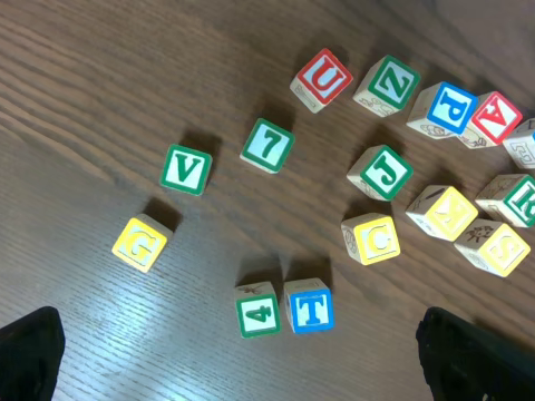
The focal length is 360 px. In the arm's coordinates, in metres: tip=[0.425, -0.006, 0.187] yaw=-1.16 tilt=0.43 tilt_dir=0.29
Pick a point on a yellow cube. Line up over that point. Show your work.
Yellow cube: at (144, 237)
Going straight down, the gripper lands at: (222, 235)
Offset right in the image: about -0.056 m
Offset up in the image: about 0.002 m
Image right, in the arm's axes = (cos(yaw), sin(yaw)) = (cos(-1.16), sin(-1.16)) = (0.399, -0.917)
Image up, in the arm's axes = (-sin(yaw), cos(yaw)) = (0.917, 0.399)
Move = offset right * image right + offset up * image up = -0.056 * (0.399, -0.917) + 0.002 * (0.917, 0.399) = (-0.021, 0.052) m
Target = tip + move = (0.425, -0.006) + (-0.021, 0.052) = (0.404, 0.046) m
Distance to move = sqrt((-0.021)^2 + 0.052^2) = 0.056 m
Lined up already (within 0.02 m)? 0.056 >= 0.02, so no
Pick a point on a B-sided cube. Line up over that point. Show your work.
B-sided cube: at (380, 173)
Going straight down, the gripper lands at: (222, 235)
Offset right in the image: about 0.112 m
Offset up in the image: about 0.049 m
Image right, in the arm's axes = (cos(yaw), sin(yaw)) = (cos(-1.16), sin(-1.16)) = (0.399, -0.917)
Image up, in the arm's axes = (-sin(yaw), cos(yaw)) = (0.917, 0.399)
Move = offset right * image right + offset up * image up = 0.112 * (0.399, -0.917) + 0.049 * (0.917, 0.399) = (0.090, -0.083) m
Target = tip + move = (0.425, -0.006) + (0.090, -0.083) = (0.515, -0.089) m
Distance to move = sqrt(0.090^2 + (-0.083)^2) = 0.122 m
Lined up already (within 0.02 m)? 0.122 >= 0.02, so no
